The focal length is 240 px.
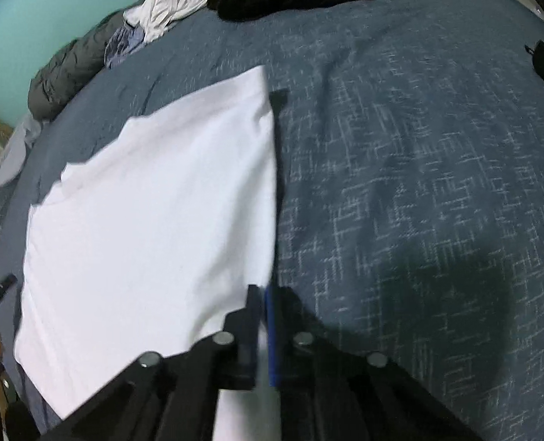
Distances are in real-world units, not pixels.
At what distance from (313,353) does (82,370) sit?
214 millimetres

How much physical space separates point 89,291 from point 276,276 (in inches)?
6.65

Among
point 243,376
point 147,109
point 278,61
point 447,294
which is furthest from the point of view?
point 147,109

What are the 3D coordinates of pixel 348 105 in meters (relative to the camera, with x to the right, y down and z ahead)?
(0.055, -0.082, 0.148)

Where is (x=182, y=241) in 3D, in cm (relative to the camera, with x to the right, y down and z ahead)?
(-5.4, 1.2, 13.7)

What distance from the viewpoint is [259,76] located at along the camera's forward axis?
15.5 cm

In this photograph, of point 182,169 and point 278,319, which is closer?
point 278,319

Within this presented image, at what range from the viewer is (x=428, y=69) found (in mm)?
137

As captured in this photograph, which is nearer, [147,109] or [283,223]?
[283,223]

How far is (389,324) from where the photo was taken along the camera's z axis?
92 millimetres

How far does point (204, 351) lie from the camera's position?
2.68 inches

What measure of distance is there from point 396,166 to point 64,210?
0.37 m

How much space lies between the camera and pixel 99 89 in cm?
44.7

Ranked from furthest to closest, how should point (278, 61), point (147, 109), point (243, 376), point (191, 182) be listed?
point (147, 109)
point (278, 61)
point (191, 182)
point (243, 376)

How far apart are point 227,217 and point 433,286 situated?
11.4 cm

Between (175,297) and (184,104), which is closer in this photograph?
(175,297)

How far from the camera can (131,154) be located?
187 millimetres

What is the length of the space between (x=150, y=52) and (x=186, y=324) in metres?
0.58

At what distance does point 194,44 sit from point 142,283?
38.4cm

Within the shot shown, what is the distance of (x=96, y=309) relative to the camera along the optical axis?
0.15 meters

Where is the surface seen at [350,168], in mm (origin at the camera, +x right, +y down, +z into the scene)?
(46, -30, 130)

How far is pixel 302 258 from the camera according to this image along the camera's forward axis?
0.391 ft

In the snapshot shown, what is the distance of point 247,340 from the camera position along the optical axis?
0.260 feet
